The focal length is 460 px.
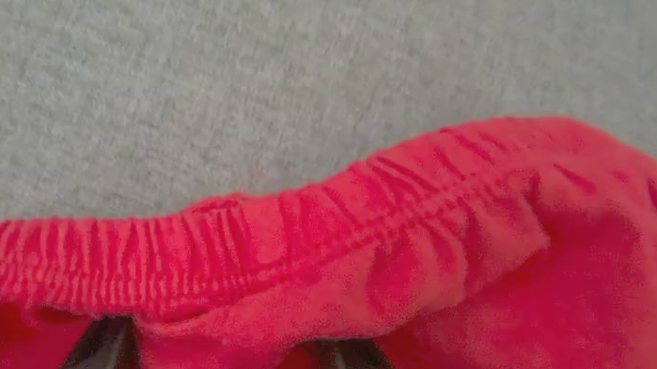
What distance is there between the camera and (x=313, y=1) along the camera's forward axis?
128 millimetres

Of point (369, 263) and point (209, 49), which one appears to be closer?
point (369, 263)

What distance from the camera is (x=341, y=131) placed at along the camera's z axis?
12.1 cm

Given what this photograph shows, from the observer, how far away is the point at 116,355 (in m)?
0.077

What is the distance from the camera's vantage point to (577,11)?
0.541 ft

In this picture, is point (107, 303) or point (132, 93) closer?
point (107, 303)

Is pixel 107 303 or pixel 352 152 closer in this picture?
pixel 107 303

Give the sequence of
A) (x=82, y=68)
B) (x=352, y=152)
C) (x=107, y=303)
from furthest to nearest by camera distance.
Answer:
(x=352, y=152) > (x=82, y=68) > (x=107, y=303)

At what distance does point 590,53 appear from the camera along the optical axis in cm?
16.2

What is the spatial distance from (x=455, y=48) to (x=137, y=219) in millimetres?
99

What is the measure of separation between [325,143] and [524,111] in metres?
0.061

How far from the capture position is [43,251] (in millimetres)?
78

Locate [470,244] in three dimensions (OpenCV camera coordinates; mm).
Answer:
(28, 13, 102)

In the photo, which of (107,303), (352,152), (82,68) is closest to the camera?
(107,303)

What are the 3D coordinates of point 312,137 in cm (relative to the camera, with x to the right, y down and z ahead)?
(-0.4, -1.1, 11.8)

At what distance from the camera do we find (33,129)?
9.3 centimetres

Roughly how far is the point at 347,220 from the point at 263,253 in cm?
1.8

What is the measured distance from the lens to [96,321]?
3.29 inches

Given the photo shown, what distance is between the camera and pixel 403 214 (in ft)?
0.321

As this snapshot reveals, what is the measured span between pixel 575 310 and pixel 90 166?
0.109m

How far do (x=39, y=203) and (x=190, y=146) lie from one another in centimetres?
3.6

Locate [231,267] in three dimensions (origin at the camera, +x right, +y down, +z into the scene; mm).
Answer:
(-18, 16, 87)

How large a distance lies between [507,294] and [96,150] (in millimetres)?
96
